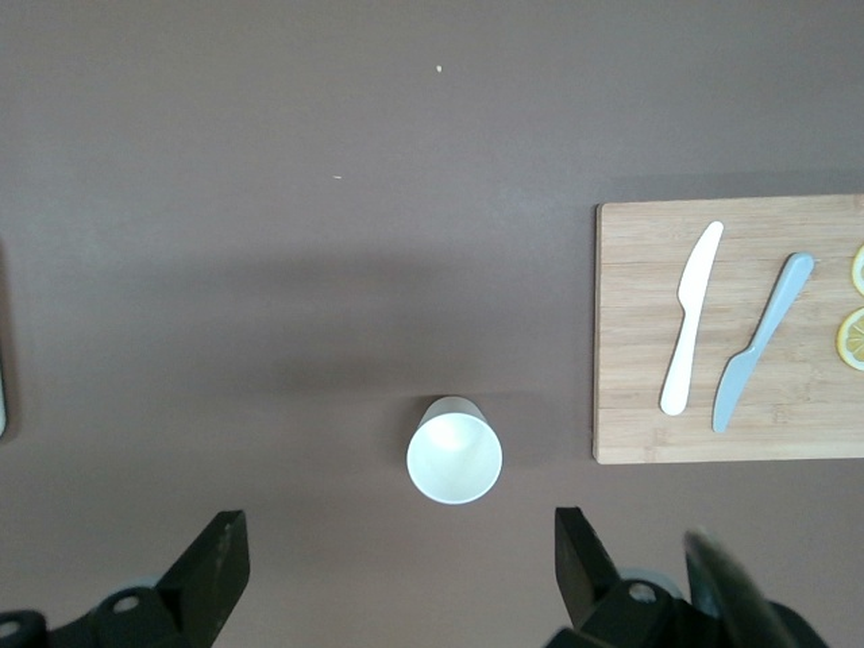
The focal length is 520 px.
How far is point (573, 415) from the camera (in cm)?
49.3
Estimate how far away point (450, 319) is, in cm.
48.1
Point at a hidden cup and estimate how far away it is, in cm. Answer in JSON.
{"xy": [454, 448], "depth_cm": 47.9}
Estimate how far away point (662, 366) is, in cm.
47.0
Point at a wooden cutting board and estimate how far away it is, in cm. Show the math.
Pixel: (799, 411)
Endpoints: (728, 200), (728, 459)
Span in the image = 459 - 200 = 259 px
Actual span ≈ 23.6 cm
Distance from the camera = focal length × actual span / span in the image = 520 × 23.6 / 259 = 47.4 cm
